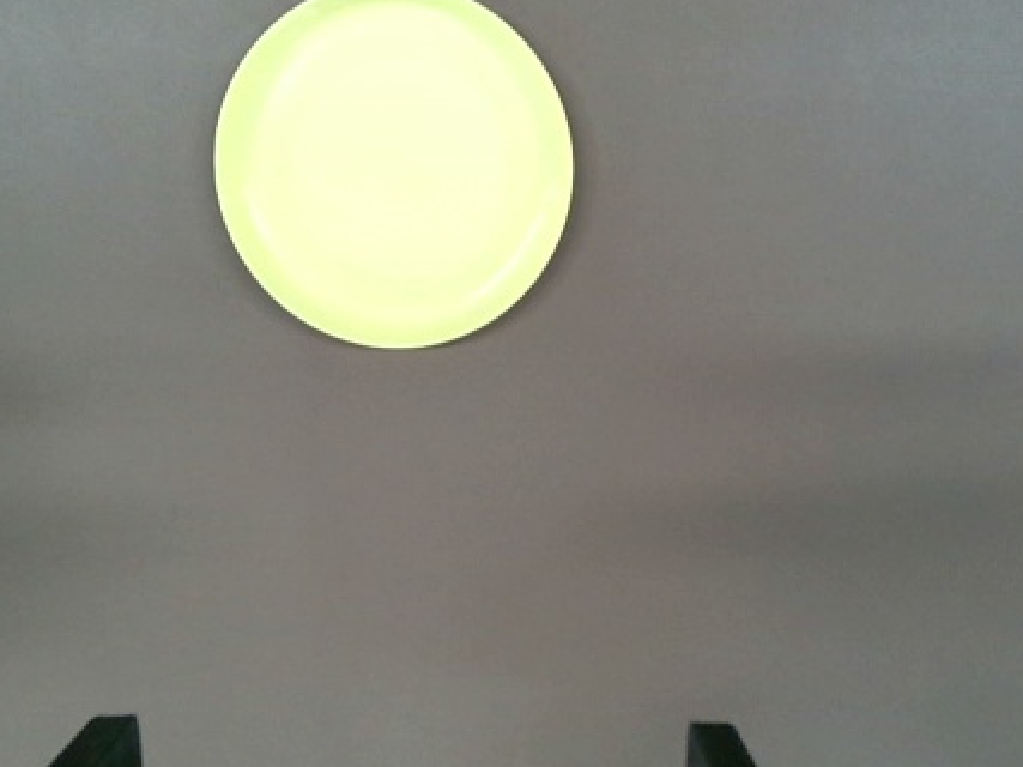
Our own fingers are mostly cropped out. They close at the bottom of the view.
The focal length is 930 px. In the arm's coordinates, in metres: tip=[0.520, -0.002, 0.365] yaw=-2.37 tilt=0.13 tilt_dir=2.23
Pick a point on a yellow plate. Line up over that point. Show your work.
Yellow plate: pixel (391, 152)
Going straight down, the gripper lands at: (468, 357)
Gap right in the picture ≈ -0.038 m
Gap up in the picture ≈ 0.111 m
Picture right, in the arm's axes = (cos(yaw), sin(yaw)) = (cos(-2.37), sin(-2.37)) = (-0.717, -0.697)
Picture up, in the arm's axes = (-sin(yaw), cos(yaw)) = (0.697, -0.717)
Move = gap right * picture right + gap up * picture up = -0.038 * (-0.717, -0.697) + 0.111 * (0.697, -0.717) = (0.105, -0.053) m
New position = tip + move = (0.520, -0.002) + (0.105, -0.053) = (0.625, -0.055) m
Distance to move = sqrt(0.105^2 + (-0.053)^2) = 0.118 m
Lined up before the move (within 0.02 m)? 0.118 >= 0.02, so no
